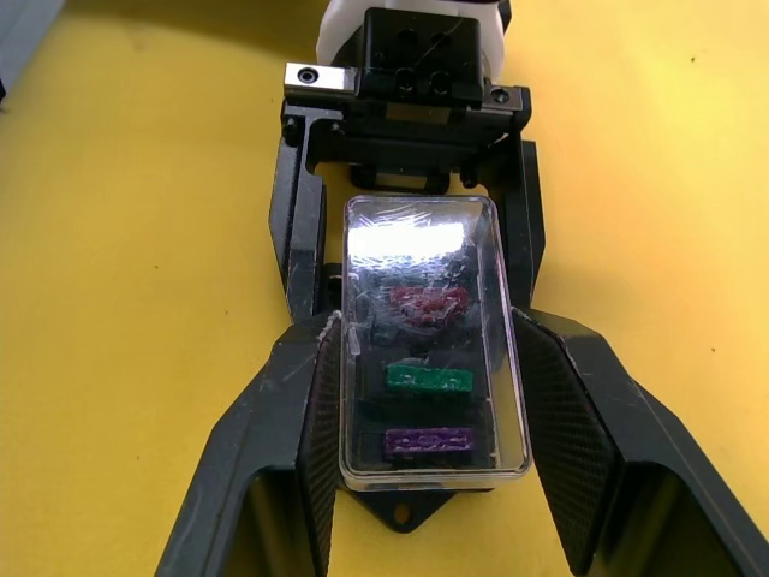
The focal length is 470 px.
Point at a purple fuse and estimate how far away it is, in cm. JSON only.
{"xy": [445, 439], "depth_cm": 9.9}
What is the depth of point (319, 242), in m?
0.13
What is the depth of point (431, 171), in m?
0.17
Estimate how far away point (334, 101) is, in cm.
14.0
